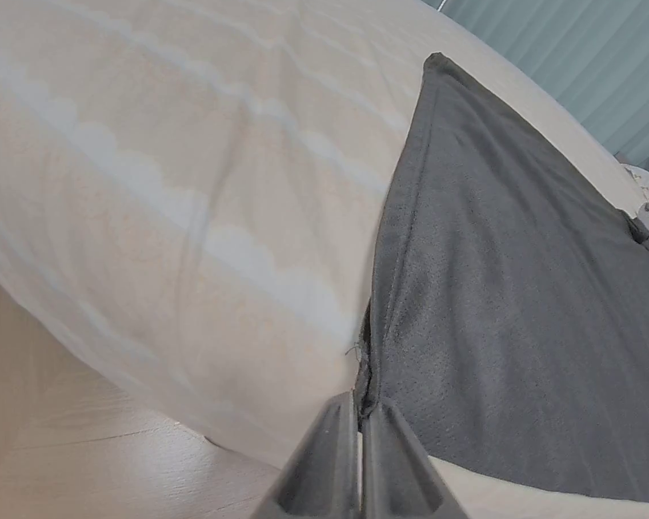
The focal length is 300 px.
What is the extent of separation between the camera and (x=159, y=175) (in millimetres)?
108

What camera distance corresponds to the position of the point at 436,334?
114 mm

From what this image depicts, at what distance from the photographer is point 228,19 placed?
0.193 m

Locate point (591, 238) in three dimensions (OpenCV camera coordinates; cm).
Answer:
(26.9, -1.9, 22.9)

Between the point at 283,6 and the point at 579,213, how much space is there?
38.7cm

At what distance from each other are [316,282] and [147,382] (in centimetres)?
11.5

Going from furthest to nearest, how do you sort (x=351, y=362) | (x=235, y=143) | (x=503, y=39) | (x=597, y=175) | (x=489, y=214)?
(x=503, y=39) > (x=597, y=175) > (x=489, y=214) > (x=235, y=143) > (x=351, y=362)

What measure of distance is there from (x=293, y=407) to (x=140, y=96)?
0.513 ft

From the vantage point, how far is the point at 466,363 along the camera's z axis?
113mm

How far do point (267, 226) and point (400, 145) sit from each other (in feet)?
0.369

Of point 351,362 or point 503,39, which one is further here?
point 503,39

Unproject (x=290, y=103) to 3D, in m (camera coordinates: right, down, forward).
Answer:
(-0.021, -0.090, 0.159)

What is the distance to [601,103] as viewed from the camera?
3.536ft

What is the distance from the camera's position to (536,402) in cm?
11.7

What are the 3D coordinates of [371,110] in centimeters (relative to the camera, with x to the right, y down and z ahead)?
(3.1, -10.4, 19.1)

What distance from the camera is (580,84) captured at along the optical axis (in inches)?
42.32

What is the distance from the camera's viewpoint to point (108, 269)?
0.104 meters

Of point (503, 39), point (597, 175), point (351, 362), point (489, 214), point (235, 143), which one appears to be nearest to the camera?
point (351, 362)

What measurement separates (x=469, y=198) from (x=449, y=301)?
81 millimetres

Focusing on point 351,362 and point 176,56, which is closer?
point 351,362

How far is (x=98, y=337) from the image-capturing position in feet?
0.437

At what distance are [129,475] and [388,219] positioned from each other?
0.504 m

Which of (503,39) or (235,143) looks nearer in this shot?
(235,143)
